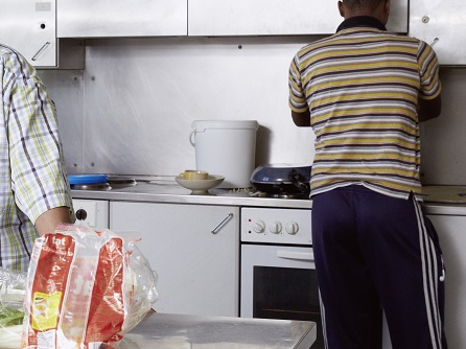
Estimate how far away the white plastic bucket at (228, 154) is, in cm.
396.1
